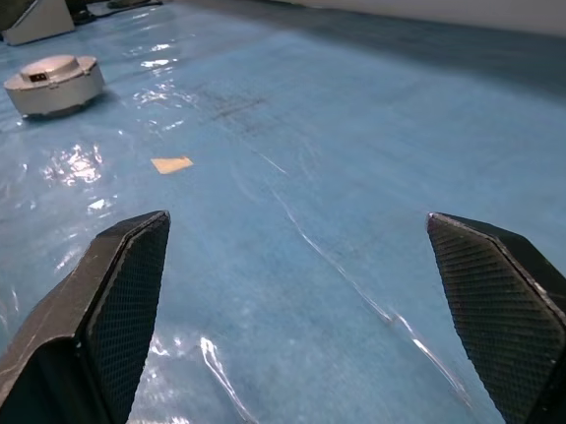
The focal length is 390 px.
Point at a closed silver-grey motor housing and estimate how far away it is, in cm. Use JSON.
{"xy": [53, 85], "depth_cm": 37.1}
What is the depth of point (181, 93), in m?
0.407
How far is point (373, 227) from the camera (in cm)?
20.8
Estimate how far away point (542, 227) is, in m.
0.192
